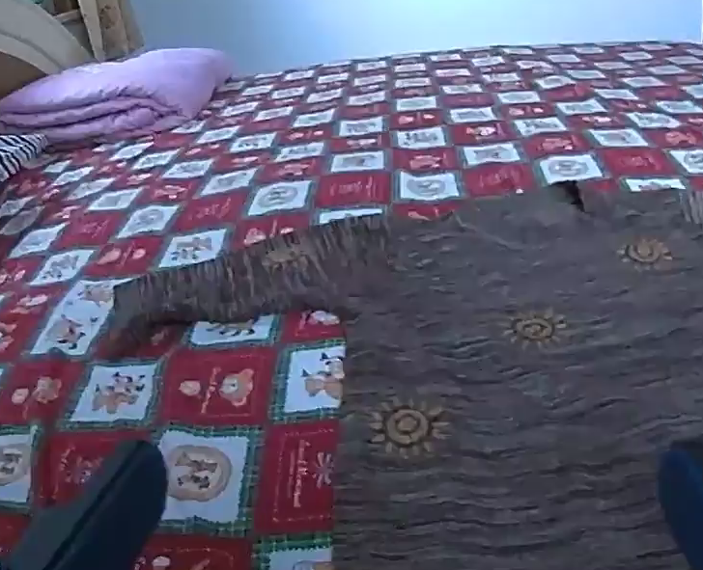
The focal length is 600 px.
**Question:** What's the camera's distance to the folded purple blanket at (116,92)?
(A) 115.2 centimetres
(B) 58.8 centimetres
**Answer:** A

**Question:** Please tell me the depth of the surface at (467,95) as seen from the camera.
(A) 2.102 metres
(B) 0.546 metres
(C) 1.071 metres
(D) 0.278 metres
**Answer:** C

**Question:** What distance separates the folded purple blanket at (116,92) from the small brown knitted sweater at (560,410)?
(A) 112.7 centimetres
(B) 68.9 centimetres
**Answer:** A

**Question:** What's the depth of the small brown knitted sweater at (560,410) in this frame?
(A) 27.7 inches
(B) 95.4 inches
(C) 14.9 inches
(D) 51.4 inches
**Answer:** C

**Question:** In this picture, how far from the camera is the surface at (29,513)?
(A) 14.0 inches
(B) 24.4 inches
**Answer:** A

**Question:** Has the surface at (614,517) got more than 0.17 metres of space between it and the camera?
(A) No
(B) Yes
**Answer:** B

